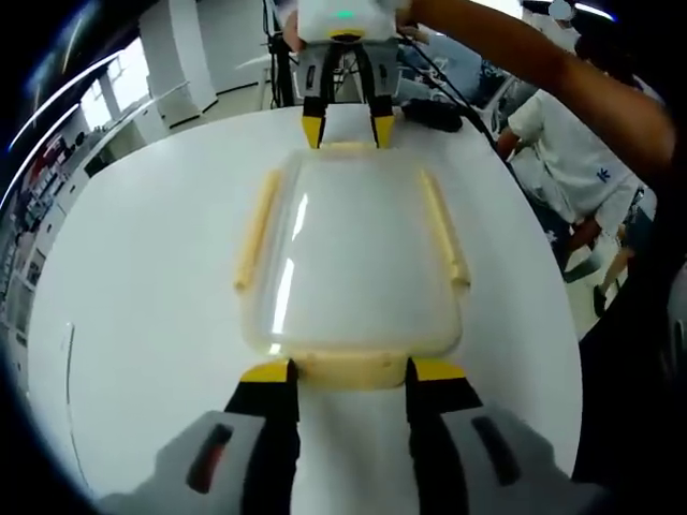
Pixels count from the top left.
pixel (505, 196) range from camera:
7.9 in
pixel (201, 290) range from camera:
5.8 in
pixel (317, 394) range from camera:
4.4 in
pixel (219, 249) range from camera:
6.6 in
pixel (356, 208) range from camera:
7.3 in
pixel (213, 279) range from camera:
6.0 in
